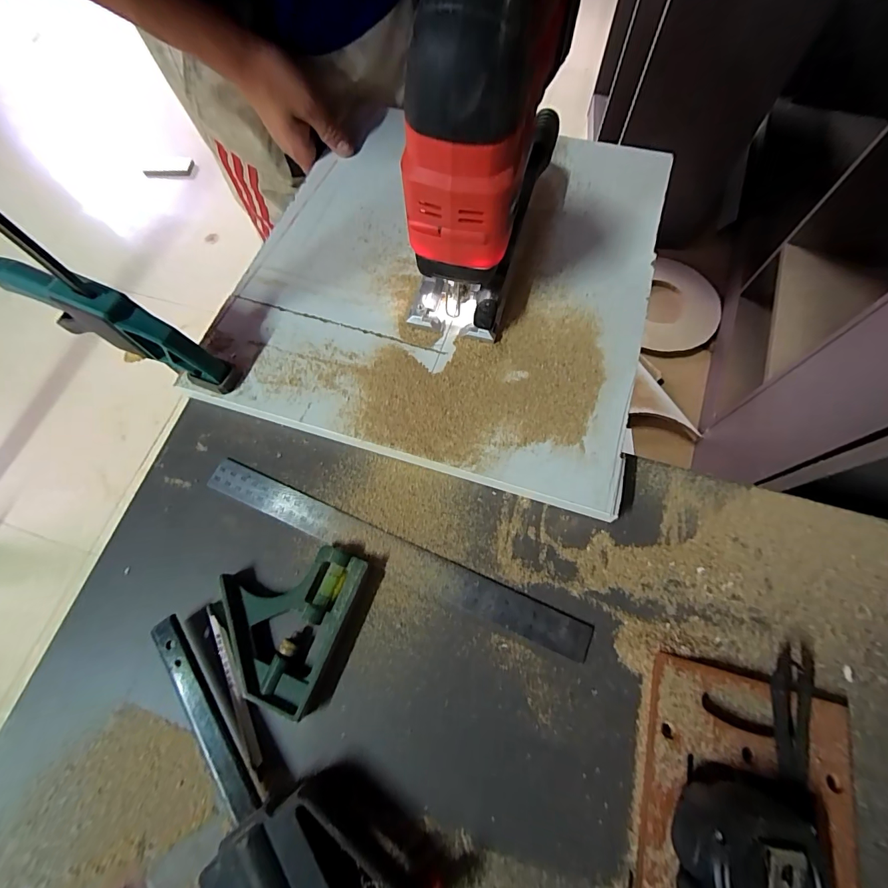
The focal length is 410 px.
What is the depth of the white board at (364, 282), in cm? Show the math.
Edges: (177, 381), (622, 456)
Actual size: about 41.2 cm
Apparent size = sqrt((622 - 177)^2 + (456 - 381)^2) = 451 px
Depth = focal length * actual size / apparent size = 410 * 41.2 / 451 = 37.5 cm
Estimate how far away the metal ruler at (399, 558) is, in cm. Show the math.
Edges: (211, 474), (587, 647)
Actual size: about 30.3 cm
Apparent size = sqrt((587 - 211)^2 + (647 - 474)^2) = 414 px
Depth = focal length * actual size / apparent size = 410 * 30.3 / 414 = 30.0 cm
